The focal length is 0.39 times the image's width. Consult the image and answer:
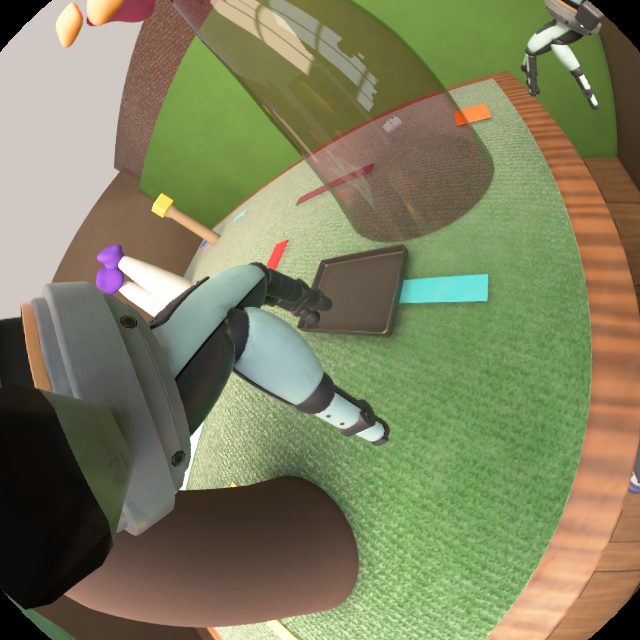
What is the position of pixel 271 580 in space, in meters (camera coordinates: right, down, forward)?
(-0.062, 0.331, 0.192)

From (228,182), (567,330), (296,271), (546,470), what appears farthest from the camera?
(228,182)

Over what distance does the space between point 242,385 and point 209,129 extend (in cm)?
212.9

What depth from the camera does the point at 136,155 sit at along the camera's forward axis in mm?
2133

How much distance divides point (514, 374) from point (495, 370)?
29mm

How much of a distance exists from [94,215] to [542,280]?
4.100m

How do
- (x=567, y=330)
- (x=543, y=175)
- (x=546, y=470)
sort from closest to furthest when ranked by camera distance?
(x=546, y=470) → (x=567, y=330) → (x=543, y=175)

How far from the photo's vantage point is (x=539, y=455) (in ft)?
0.635

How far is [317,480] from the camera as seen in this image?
15.72 inches

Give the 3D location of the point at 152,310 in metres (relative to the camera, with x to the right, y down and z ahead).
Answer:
(-1.494, -0.085, 1.902)

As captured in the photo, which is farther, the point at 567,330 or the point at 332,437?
the point at 332,437

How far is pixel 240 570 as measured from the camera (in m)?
0.183

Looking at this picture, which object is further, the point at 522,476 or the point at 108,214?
the point at 108,214

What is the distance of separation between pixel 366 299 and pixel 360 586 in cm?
54.0

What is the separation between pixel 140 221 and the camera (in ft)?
8.841

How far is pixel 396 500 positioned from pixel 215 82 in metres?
2.286

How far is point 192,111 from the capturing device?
137.1 cm

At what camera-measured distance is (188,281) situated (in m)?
1.918

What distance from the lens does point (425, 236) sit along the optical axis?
1.539 feet

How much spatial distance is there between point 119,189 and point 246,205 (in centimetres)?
251.2

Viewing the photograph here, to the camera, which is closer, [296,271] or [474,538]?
[474,538]

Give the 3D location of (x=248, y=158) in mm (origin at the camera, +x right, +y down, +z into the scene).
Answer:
(-634, -1431, 1851)

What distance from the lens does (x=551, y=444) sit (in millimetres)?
188
